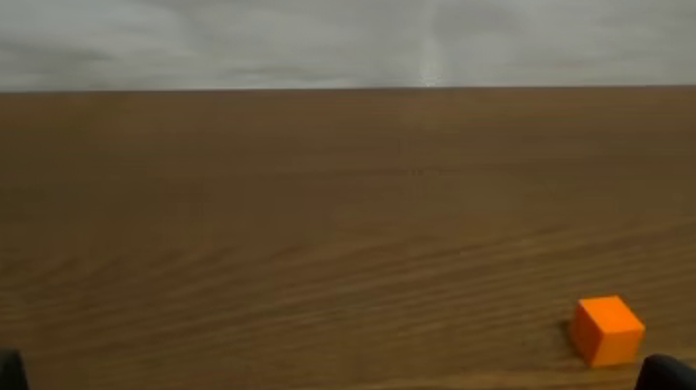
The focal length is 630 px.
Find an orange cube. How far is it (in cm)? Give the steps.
Location: (604, 327)
Edge pixels: (571, 331), (642, 331)
Size in the image = 642 - 571 = 71 px
True size ≈ 3.7 cm
Distance = focal length * true size / size in the image = 630 * 3.7 / 71 = 32.8 cm
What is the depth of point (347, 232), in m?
0.436
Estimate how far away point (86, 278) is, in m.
0.375
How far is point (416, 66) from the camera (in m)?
0.670
